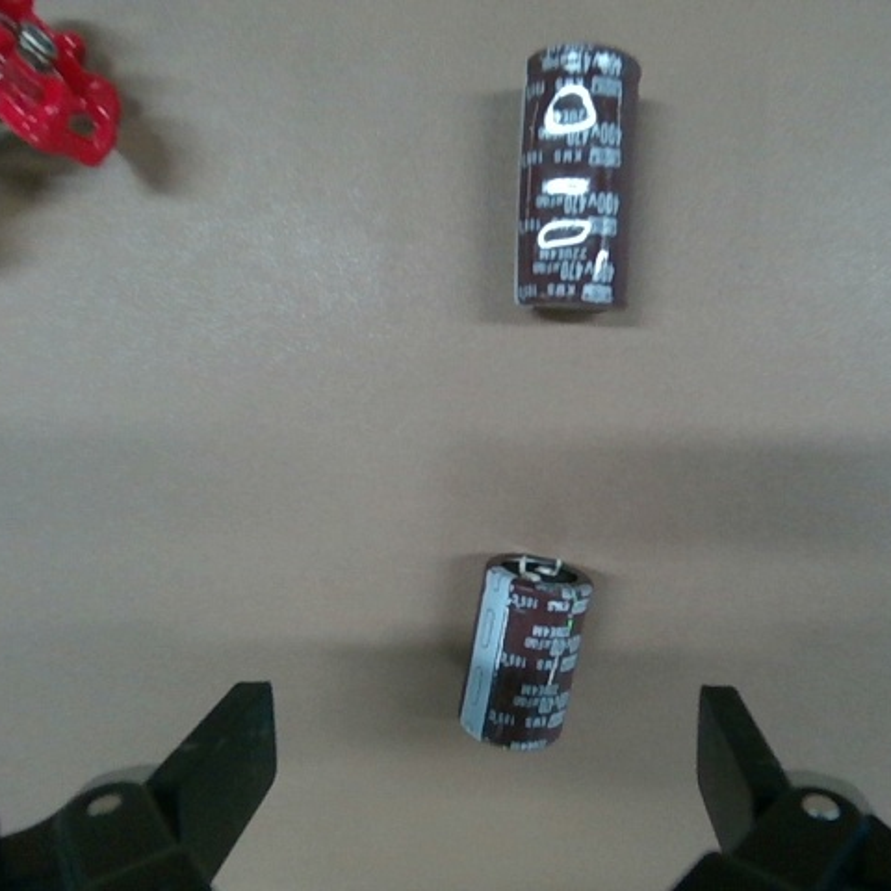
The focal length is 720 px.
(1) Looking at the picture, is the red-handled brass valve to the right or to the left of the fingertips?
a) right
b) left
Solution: b)
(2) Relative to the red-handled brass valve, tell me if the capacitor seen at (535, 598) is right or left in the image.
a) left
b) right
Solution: b)
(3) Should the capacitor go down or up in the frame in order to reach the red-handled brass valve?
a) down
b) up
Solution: b)
